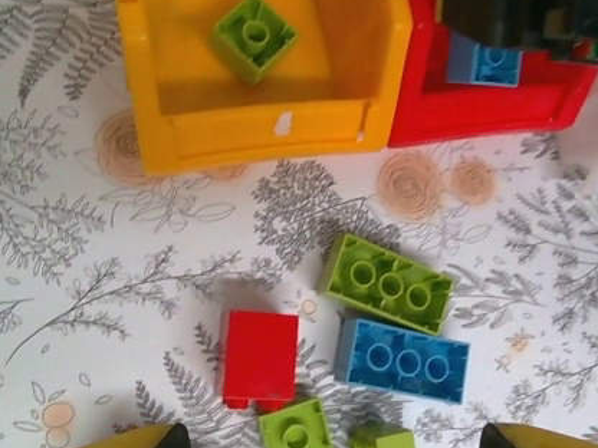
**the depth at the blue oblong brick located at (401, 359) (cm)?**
27.8 centimetres

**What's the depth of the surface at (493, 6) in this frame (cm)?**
21.1 centimetres

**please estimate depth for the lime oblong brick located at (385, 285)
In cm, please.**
28.5 centimetres

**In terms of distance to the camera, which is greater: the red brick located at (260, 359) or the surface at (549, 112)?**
the surface at (549, 112)

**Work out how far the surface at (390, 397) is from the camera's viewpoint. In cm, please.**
29.0 centimetres

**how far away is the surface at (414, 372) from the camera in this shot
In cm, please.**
27.2 centimetres

